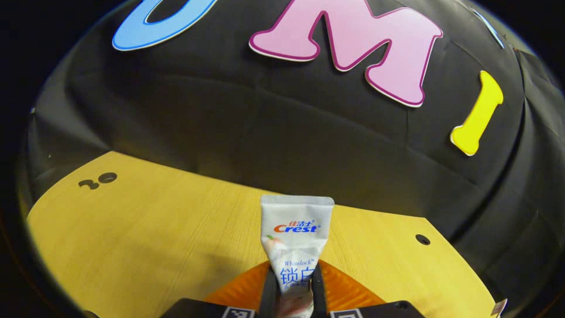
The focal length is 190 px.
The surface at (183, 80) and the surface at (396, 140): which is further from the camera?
surface at (396, 140)

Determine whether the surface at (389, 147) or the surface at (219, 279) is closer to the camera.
surface at (219, 279)

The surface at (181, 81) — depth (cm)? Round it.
29

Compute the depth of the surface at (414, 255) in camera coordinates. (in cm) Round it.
30

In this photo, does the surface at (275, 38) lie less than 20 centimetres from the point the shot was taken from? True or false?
false

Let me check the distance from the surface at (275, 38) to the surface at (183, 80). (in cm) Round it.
19

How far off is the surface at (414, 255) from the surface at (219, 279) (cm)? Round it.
41

